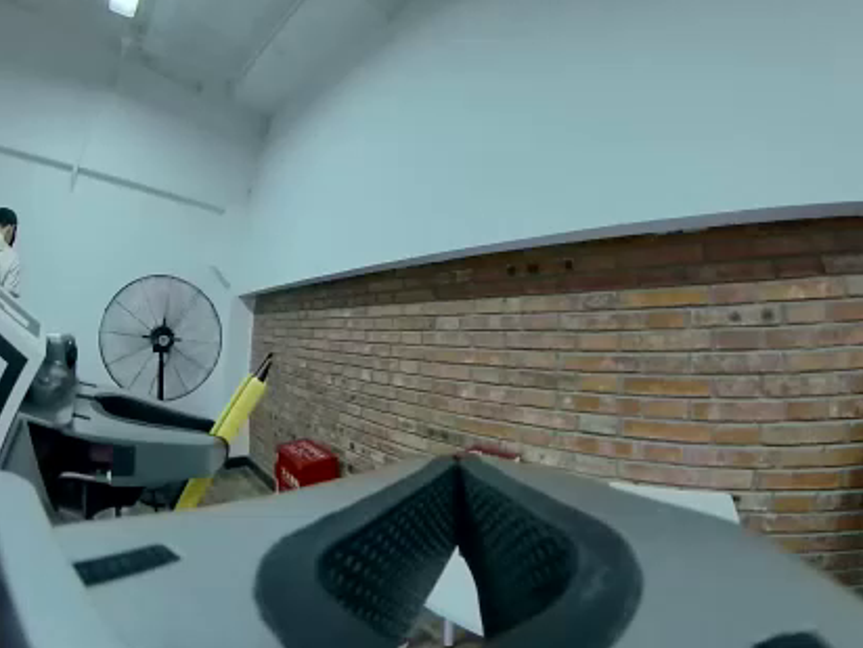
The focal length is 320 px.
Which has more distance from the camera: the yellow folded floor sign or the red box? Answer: the red box
